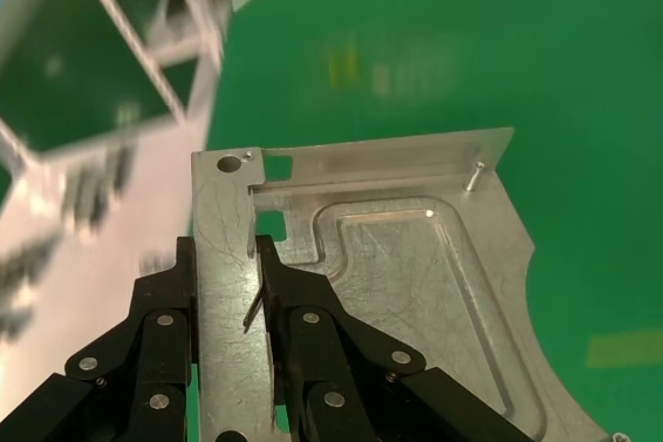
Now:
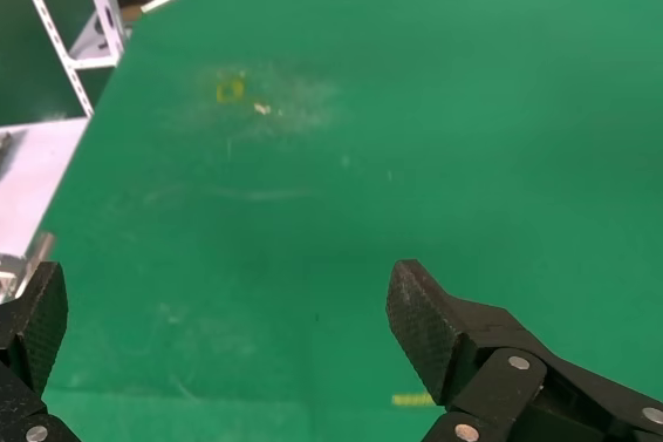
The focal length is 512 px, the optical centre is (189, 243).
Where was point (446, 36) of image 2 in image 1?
out of view
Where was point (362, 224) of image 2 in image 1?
[524, 173]
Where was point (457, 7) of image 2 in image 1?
out of view
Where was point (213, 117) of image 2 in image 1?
[335, 94]
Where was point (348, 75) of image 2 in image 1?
[469, 22]
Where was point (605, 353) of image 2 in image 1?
out of view
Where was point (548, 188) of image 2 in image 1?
out of view
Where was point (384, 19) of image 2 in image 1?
out of view
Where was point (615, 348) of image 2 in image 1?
out of view
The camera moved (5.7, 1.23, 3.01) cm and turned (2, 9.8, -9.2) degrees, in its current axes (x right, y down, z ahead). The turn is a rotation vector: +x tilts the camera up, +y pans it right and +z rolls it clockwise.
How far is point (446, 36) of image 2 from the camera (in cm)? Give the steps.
Same point in image 1: out of view, so can't triangulate
Depth ≈ 55.7 cm
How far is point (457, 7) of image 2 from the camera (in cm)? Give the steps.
Same point in image 1: out of view, so can't triangulate
Depth ≈ 59.3 cm
